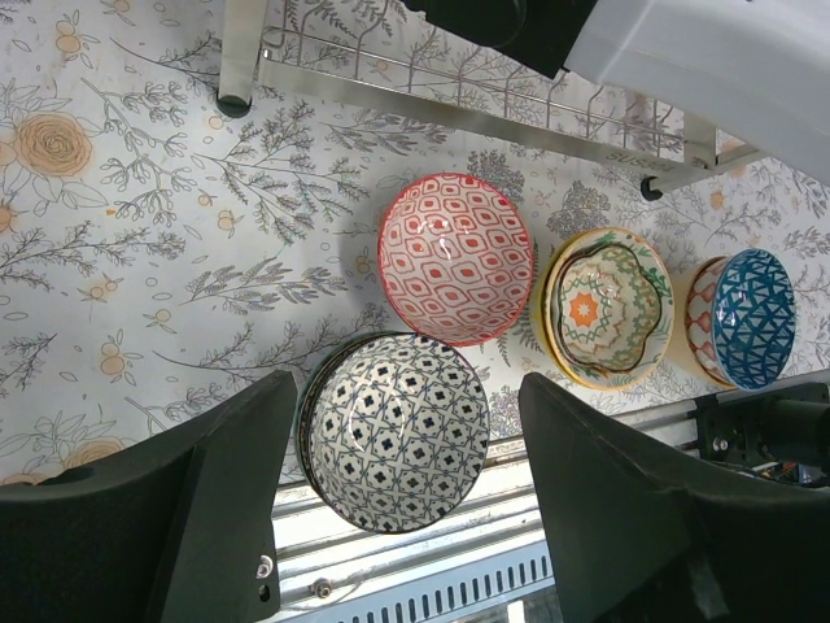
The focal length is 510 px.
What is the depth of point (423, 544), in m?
0.380
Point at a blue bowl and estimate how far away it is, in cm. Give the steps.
Position in the image: (754, 318)
Edge pixels: (754, 249), (754, 390)
Size in pixels = 390 − 249 = 141 px
True size ≈ 11.6 cm
Depth = focal length × true size / size in pixels = 510 × 11.6 / 141 = 42.0 cm
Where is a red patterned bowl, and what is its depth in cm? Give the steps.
Position in the image: (454, 245)
Edge pixels: (380, 259), (532, 259)
Size in pixels = 532 − 380 = 152 px
True size ≈ 10.8 cm
Depth = focal length × true size / size in pixels = 510 × 10.8 / 152 = 36.2 cm
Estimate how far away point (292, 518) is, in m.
0.347
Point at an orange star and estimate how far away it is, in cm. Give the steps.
Position in the image: (584, 305)
Edge pixels: (583, 293), (583, 326)
Size in pixels = 326 − 293 = 33 px
True size ≈ 2.6 cm
Depth = focal length × true size / size in pixels = 510 × 2.6 / 33 = 40.2 cm
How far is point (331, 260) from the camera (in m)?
0.365
